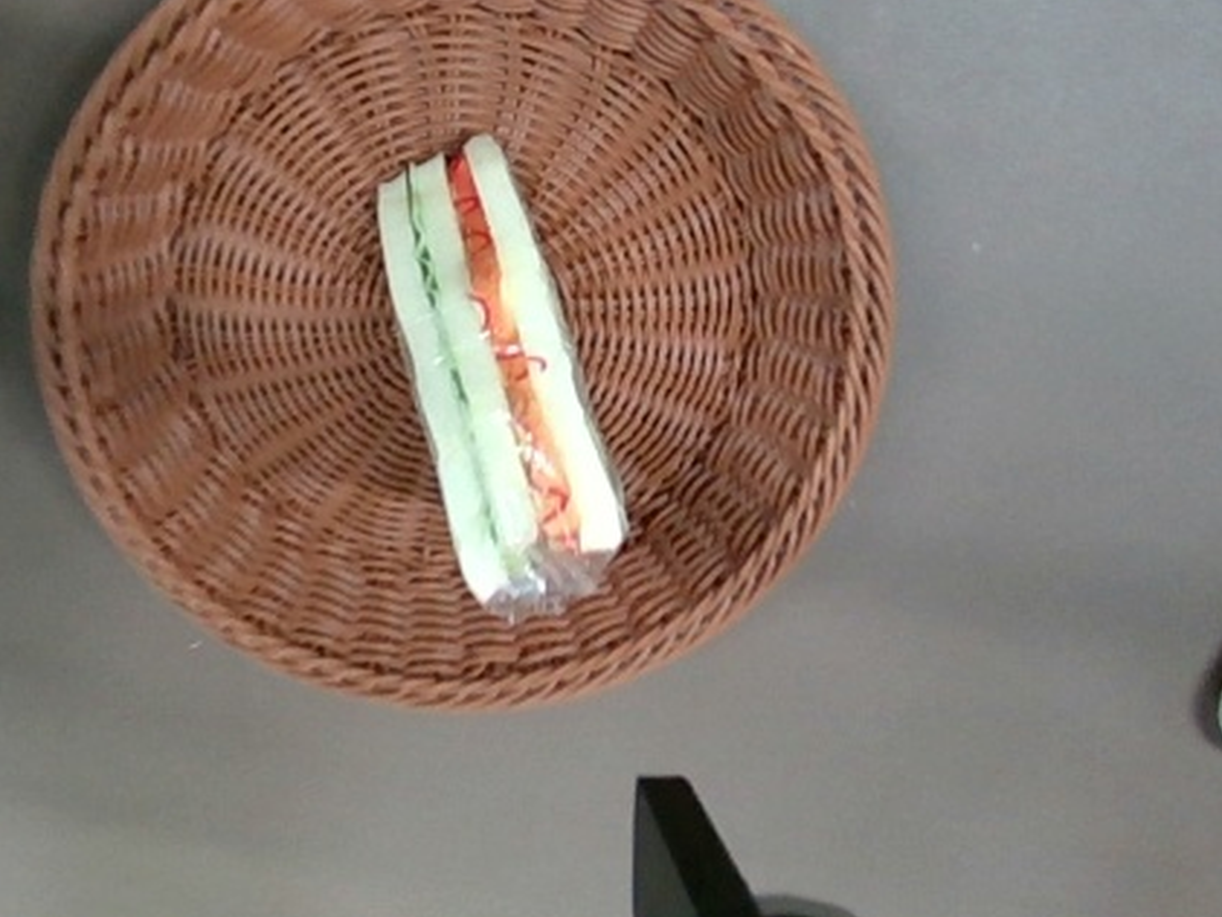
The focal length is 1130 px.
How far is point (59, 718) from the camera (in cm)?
49.3
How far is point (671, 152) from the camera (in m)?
0.399
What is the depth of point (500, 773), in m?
0.506
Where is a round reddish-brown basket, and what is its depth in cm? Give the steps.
Location: (158, 271)
Edge pixels: (33, 297), (892, 297)
Size in the image = 892 − 33 = 859 px
Real size ≈ 28.7 cm
Depth = focal length × real size / size in the image = 1130 × 28.7 / 859 = 37.8 cm
